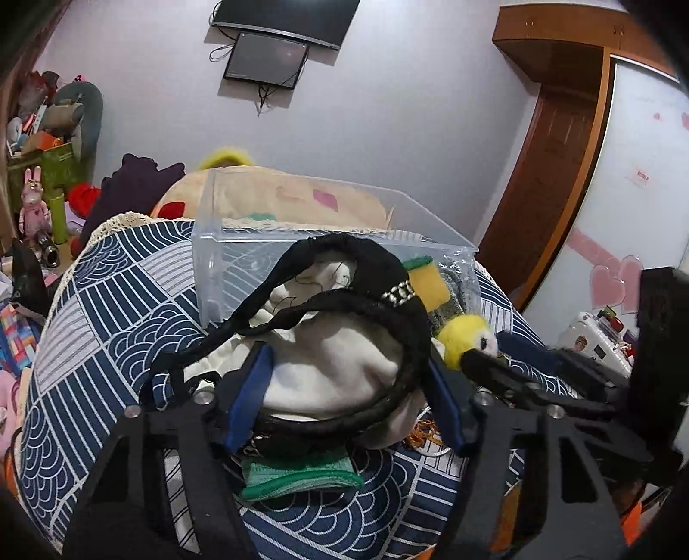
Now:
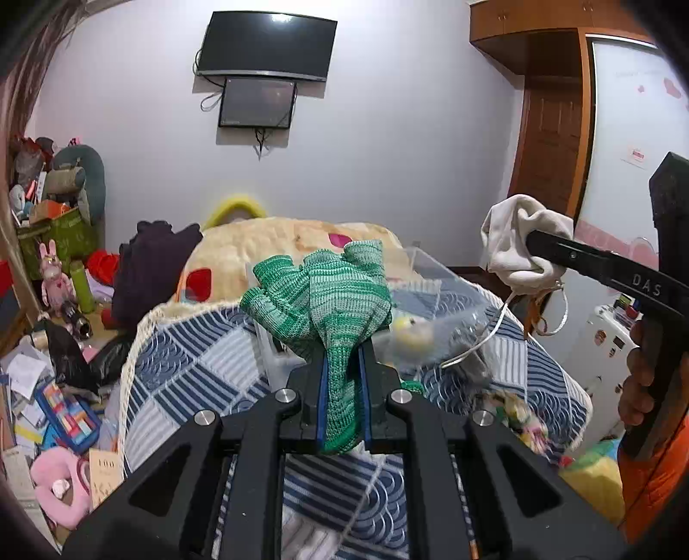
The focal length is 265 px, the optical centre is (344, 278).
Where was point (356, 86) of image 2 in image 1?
[368, 60]
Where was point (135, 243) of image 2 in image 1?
[117, 173]
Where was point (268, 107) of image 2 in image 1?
[276, 66]
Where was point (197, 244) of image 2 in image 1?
[177, 181]
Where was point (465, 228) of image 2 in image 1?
[455, 219]
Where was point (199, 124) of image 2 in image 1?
[205, 74]
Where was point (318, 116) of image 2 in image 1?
[325, 83]
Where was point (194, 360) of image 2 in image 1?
[133, 263]
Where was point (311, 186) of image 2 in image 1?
[306, 150]
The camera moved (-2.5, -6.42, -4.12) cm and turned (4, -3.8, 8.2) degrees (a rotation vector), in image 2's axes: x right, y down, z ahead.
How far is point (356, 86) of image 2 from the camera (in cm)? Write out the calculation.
Same point in image 1: (368, 60)
Lens distortion: too large to triangulate
Depth ≈ 128.9 cm
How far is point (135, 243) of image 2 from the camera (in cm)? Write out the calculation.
Same point in image 1: (117, 173)
Lens distortion: too large to triangulate
Depth ≈ 59.0 cm
